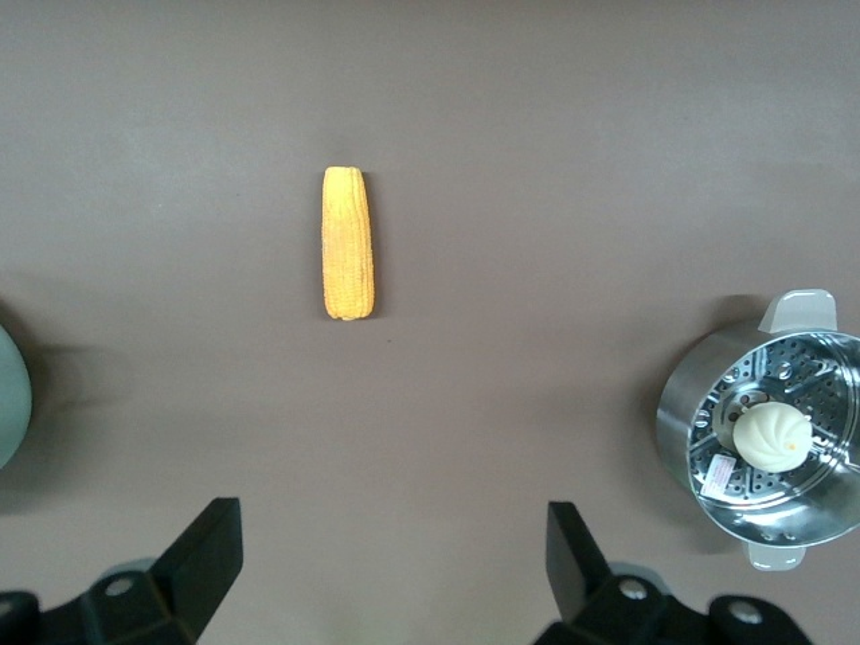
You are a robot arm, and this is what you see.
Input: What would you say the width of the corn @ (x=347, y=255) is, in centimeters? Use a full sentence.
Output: Side to side, the width of the corn @ (x=347, y=255) is about 4.7 centimeters.
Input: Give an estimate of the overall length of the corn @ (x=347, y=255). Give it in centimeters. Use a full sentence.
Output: The longest measurement of the corn @ (x=347, y=255) is around 15.3 centimeters.
